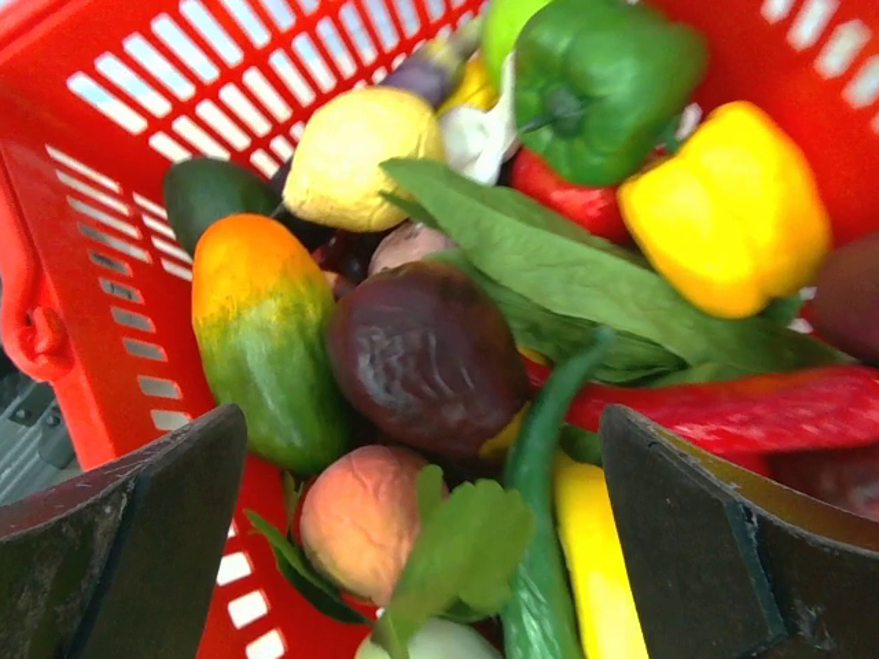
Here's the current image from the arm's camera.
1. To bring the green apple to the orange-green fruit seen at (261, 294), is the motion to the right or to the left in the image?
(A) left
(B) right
(A)
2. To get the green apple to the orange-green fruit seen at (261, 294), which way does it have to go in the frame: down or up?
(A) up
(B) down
(B)
